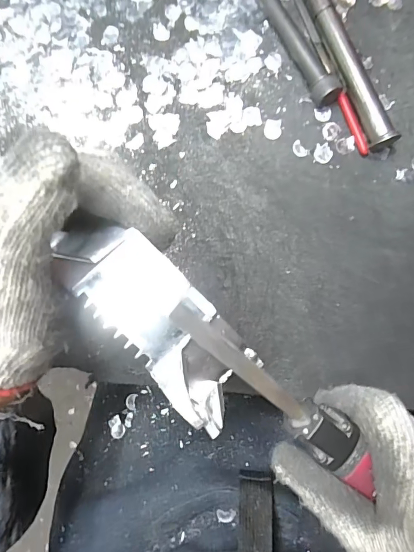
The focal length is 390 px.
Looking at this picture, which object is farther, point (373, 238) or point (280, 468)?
point (373, 238)

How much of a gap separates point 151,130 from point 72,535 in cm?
34.8

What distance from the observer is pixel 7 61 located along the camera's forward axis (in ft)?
1.101

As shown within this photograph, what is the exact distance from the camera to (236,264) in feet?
1.036

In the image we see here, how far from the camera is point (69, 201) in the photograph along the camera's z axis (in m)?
0.145

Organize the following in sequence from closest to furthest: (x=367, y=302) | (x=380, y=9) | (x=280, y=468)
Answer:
(x=280, y=468) → (x=367, y=302) → (x=380, y=9)

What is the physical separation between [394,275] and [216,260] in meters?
0.147

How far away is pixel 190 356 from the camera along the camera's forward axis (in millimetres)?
184

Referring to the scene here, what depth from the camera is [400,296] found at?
12.41 inches

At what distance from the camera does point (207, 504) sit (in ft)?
1.039

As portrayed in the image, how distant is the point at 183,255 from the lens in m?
0.315

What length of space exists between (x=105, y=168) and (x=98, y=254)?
4.0 cm

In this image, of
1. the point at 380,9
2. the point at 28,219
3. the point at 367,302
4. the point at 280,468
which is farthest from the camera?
the point at 380,9

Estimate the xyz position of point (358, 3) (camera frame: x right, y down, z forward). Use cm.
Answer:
(13.9, -25.0, 34.6)

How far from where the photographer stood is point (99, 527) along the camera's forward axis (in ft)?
1.079

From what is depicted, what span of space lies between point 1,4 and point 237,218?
283mm

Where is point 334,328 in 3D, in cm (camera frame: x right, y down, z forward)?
(10.1, 4.1, 30.9)

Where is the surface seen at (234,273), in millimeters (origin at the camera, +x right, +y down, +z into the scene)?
(22, -2, 315)

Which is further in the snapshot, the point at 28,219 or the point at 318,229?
the point at 318,229

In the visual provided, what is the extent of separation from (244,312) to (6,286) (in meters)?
0.193

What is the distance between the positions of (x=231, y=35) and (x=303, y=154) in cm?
12.7

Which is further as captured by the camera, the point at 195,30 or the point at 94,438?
the point at 94,438

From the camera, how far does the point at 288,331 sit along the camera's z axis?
30.8cm
